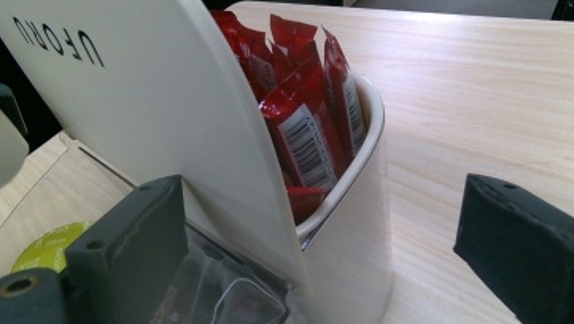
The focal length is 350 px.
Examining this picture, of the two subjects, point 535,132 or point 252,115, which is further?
point 535,132

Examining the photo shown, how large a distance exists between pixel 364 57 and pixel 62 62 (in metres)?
0.335

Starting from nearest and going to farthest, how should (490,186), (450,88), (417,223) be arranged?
(490,186) → (417,223) → (450,88)

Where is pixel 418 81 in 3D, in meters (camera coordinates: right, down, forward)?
(0.126, -0.076, 0.328)

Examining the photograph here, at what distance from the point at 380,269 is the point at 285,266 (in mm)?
91

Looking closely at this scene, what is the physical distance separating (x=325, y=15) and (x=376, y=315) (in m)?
0.407

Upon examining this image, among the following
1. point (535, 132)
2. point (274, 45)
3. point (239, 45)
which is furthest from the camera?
point (535, 132)

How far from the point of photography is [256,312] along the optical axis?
109mm

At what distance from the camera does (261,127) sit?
64mm

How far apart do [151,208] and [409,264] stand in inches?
7.37

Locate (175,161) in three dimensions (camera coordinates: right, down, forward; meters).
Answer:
(-0.026, 0.000, 0.080)

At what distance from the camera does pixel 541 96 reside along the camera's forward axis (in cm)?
27.5

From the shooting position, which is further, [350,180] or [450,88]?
[450,88]

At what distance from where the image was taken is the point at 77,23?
0.233ft

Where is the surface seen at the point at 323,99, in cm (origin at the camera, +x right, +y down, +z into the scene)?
(1.2, -2.0, 11.0)

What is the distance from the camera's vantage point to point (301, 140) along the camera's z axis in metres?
0.105

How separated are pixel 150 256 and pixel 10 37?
0.306 ft

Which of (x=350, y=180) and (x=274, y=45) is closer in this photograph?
(x=350, y=180)

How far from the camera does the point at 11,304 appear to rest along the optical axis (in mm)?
51

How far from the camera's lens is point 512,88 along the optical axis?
0.290 m

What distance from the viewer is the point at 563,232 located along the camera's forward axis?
0.065 meters

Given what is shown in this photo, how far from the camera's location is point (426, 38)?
0.371 m

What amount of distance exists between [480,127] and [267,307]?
23.9 cm
